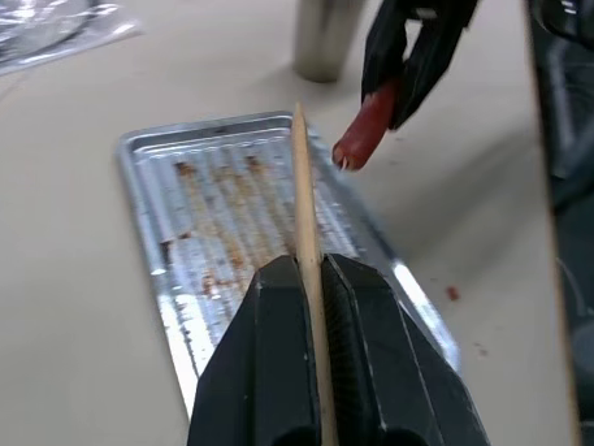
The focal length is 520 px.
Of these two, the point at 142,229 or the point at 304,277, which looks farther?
the point at 142,229

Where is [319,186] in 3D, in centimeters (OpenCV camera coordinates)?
(1.4, -2.3, 32.7)

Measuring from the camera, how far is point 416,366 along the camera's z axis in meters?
0.066

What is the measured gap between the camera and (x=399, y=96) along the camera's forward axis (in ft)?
0.956

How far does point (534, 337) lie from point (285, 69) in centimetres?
27.3

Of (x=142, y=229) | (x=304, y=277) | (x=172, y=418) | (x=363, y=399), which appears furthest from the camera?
(x=142, y=229)

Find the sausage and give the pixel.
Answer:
(367,130)

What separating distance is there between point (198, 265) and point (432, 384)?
223 millimetres

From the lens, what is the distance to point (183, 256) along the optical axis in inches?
11.00

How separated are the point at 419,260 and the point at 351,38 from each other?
0.683 ft

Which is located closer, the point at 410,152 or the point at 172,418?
the point at 172,418

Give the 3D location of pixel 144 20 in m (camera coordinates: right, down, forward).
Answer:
(-0.132, -0.176, 0.443)

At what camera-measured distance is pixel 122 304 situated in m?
0.255

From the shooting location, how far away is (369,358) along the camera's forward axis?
0.066m

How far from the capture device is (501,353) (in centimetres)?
26.9

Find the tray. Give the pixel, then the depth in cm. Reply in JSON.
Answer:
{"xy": [151, 206], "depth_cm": 30.1}

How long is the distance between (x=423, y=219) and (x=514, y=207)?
2.83 inches

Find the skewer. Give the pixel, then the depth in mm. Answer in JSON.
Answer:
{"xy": [306, 206], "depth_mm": 120}

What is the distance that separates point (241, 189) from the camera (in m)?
0.319

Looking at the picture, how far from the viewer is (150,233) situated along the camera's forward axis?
0.287 metres

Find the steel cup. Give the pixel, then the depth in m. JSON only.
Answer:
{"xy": [328, 17], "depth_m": 0.393}
